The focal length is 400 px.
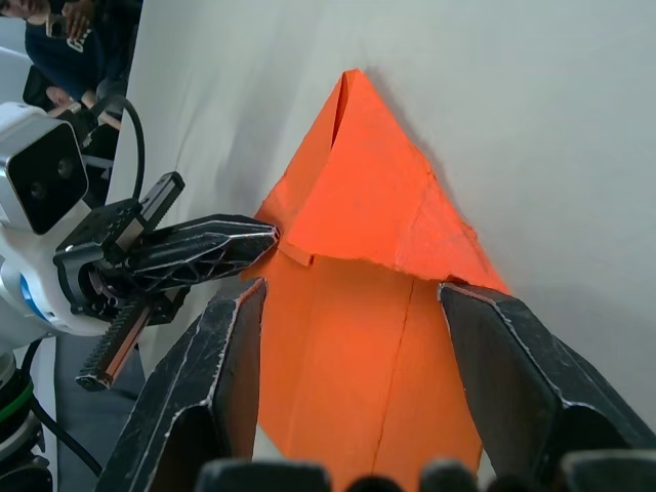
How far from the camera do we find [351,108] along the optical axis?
14.7 centimetres

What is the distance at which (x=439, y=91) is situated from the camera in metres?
0.126

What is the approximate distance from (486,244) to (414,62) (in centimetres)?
6.9

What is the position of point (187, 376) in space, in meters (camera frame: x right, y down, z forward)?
(-0.022, 0.020, 0.063)

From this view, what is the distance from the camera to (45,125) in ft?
0.580

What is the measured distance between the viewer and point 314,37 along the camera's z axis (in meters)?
0.186

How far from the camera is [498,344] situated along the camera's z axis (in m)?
0.072

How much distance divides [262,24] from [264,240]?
0.444ft

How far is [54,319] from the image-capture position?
0.654 feet

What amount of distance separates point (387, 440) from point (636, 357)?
7.3cm

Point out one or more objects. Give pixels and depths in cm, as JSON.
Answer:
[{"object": "point", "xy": [349, 86], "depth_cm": 15.3}]

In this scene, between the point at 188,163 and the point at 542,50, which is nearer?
the point at 542,50

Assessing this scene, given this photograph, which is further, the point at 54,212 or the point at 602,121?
the point at 54,212

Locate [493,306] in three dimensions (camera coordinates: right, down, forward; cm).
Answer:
(3.1, 1.2, 7.6)

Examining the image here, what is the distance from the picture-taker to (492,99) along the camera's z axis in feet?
0.364

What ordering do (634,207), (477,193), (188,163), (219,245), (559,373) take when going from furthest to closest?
(188,163)
(219,245)
(477,193)
(634,207)
(559,373)

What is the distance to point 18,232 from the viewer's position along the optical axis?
0.183 m

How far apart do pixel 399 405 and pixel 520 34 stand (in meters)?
0.111
